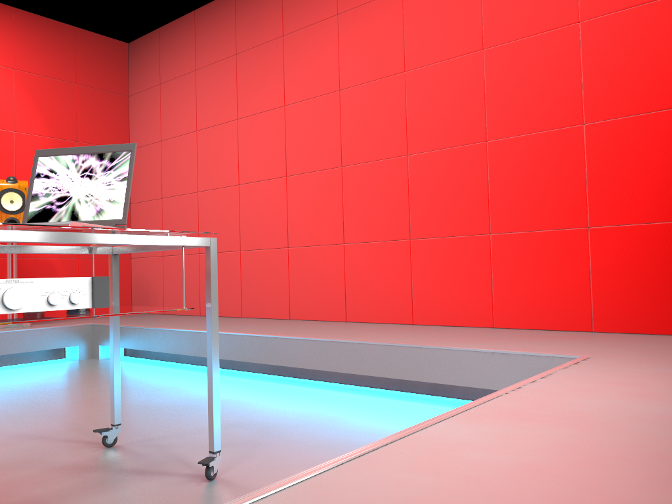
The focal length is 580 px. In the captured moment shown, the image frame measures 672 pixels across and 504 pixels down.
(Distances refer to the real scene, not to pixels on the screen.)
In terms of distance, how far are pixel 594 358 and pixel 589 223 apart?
100 centimetres

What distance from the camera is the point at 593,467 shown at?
91 centimetres

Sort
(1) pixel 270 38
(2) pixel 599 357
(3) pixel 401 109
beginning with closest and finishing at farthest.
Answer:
(2) pixel 599 357 → (3) pixel 401 109 → (1) pixel 270 38

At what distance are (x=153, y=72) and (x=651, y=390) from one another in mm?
4787

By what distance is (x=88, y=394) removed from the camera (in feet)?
9.41

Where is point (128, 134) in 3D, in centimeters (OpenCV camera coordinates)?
(-191, -108, 536)

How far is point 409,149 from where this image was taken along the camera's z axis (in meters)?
3.44

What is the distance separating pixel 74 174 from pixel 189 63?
10.9 ft

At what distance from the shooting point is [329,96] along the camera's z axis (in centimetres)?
384

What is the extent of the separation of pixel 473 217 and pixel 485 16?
42.6 inches

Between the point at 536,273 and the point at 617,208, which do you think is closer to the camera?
the point at 617,208

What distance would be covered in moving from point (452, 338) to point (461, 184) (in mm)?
949

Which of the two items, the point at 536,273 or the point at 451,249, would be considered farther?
the point at 451,249

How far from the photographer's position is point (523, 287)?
2.99 meters

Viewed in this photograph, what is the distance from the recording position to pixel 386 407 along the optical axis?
7.98ft

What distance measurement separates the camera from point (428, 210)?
11.0 ft

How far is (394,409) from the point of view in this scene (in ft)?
7.81

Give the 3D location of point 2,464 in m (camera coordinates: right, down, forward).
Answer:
(-1.04, 0.66, 1.81)

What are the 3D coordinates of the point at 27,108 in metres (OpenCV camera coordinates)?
(-2.48, -1.15, 4.68)

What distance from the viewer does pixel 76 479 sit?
1652 mm

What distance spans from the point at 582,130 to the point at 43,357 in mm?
3756

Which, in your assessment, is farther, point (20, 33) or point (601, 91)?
point (20, 33)

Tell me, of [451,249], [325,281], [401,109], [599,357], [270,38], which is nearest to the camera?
[599,357]
